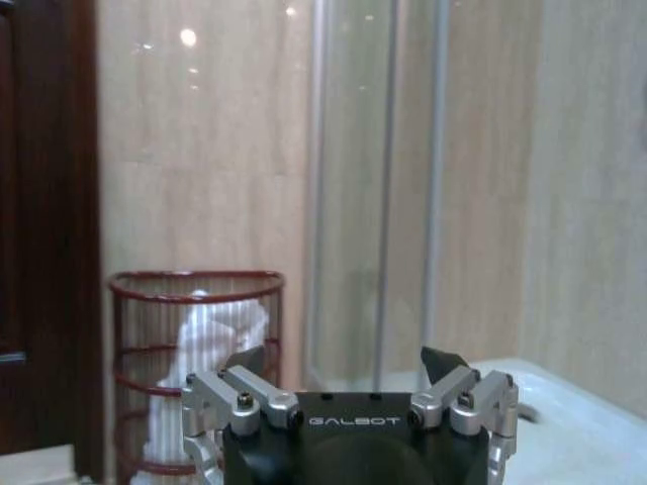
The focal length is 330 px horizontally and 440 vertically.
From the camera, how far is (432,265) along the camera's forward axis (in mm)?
505

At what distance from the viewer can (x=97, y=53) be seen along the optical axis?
2.337 ft

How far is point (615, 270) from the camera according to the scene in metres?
0.913

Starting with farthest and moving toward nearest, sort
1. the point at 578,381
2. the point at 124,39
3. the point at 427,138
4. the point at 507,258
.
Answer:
the point at 507,258, the point at 578,381, the point at 124,39, the point at 427,138

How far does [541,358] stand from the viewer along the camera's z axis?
3.600 feet

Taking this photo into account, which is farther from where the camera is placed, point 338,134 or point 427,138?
point 338,134

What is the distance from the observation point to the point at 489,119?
43.00 inches

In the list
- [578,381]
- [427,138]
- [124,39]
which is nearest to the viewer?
[427,138]

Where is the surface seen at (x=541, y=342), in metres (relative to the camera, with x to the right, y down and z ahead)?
(0.713, 0.234, 1.098)

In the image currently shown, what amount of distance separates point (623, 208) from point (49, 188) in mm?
1497

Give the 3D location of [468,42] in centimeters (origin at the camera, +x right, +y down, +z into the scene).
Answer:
(44.2, -48.8, 103.4)

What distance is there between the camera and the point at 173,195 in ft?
2.622

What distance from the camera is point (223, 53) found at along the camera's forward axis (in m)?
0.812

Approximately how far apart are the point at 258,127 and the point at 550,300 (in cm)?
100.3

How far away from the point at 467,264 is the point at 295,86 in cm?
70.0

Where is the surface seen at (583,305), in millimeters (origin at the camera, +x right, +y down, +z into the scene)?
(767, 128, 984)

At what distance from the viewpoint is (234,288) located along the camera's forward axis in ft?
2.772

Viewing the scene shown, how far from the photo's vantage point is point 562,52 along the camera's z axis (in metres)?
1.053

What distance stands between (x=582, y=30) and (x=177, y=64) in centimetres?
117.2

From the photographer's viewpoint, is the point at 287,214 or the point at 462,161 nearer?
the point at 287,214

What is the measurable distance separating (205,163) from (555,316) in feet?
3.659

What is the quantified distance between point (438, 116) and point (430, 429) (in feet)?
1.434

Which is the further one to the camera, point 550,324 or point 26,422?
point 550,324
